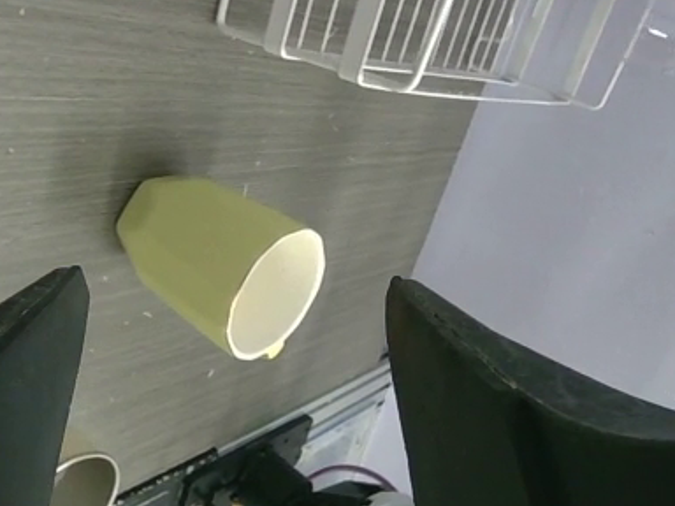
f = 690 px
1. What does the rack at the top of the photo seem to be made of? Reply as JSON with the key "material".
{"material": "white coated wire"}
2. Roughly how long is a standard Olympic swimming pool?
50 metres
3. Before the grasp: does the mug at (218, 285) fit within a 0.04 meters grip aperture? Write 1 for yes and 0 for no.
0
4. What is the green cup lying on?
a grey wood-grain surface
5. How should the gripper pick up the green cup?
Close the jaws gently around its sides so that it doesn't slip or roll away.
